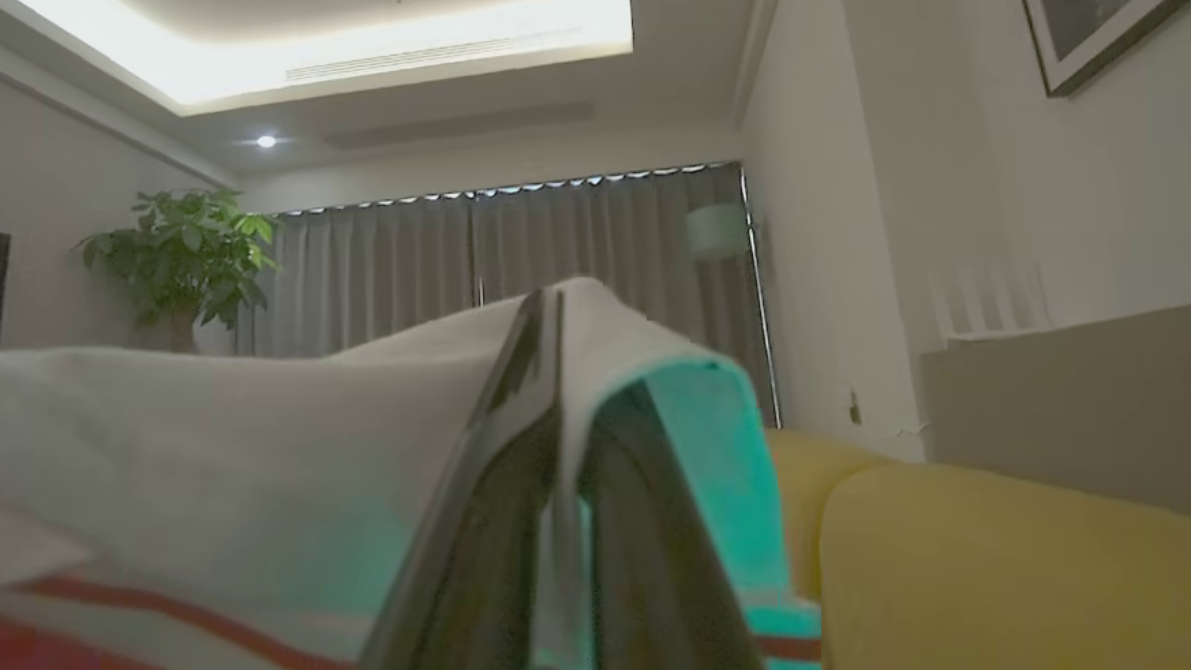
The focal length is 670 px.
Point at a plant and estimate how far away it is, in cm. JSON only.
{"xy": [186, 259], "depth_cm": 305.7}
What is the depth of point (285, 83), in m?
3.229
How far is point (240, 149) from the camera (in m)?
3.845
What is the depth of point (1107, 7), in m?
1.119
